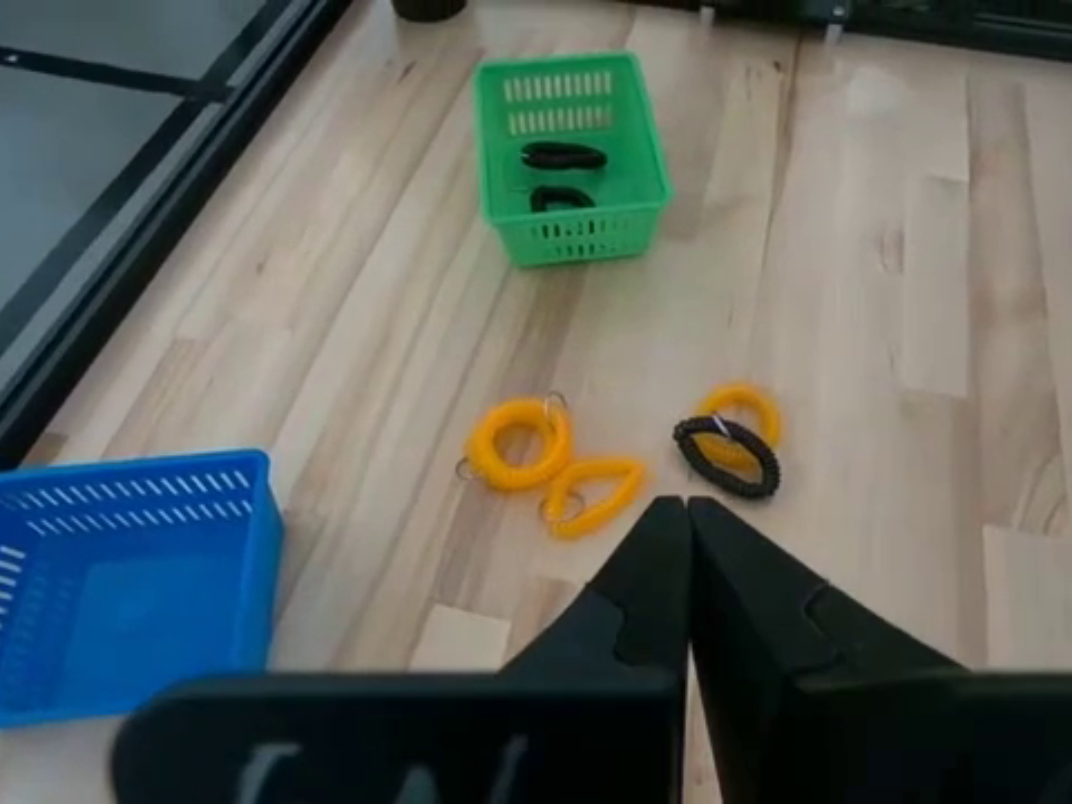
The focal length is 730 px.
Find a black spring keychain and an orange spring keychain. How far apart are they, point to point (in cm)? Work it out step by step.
Black spring keychain: at (697, 425), depth ≈ 39.8 cm
Orange spring keychain: at (738, 394), depth ≈ 42.1 cm
Offset in the image plane ≈ 3.1 cm
Depth offset = 42.1 − 39.8 = 2.3 cm
Straight-line distance = √(offset in the image plane² + depth offset²) = √(3.1² + 2.3²) = 3.9 cm
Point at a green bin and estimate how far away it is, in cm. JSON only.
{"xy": [563, 99], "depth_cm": 52.1}
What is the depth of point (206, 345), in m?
0.444
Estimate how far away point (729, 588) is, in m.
0.075
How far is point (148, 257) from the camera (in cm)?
46.5
